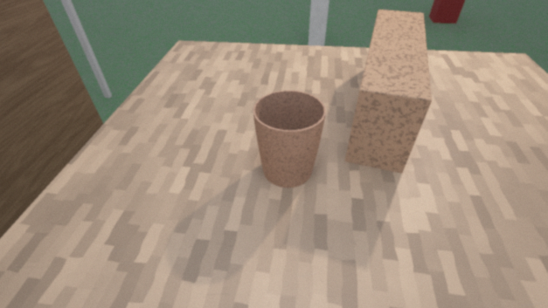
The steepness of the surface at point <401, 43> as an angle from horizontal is 0°.
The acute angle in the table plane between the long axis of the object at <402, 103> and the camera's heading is 19°.
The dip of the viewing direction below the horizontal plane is 42°.
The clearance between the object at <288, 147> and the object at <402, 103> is 3.1 cm.
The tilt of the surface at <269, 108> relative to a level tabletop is 87°.
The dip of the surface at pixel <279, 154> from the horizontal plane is 85°.
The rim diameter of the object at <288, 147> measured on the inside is 6.2 cm.
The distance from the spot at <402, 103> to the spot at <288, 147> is 10.7 cm.
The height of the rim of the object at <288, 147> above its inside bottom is 7.3 cm.
